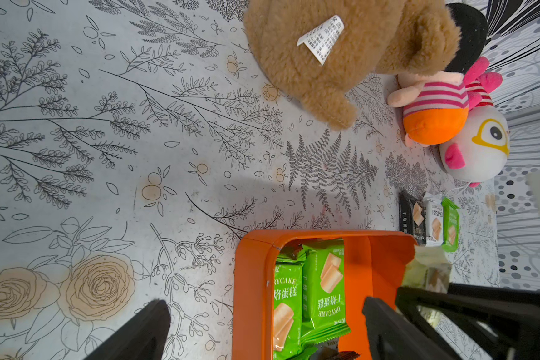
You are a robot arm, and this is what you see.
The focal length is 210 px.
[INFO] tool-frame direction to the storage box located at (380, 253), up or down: Down.
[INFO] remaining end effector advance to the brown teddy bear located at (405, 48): 205 millimetres.
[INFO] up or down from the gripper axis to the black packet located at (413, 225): Down.
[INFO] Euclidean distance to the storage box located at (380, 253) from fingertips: 219 millimetres.
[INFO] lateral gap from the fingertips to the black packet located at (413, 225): Right 215 millimetres.
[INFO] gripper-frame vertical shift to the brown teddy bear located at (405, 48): Up 111 millimetres.
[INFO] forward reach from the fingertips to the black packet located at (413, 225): 182 millimetres.
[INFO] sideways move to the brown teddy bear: Right 155 millimetres.
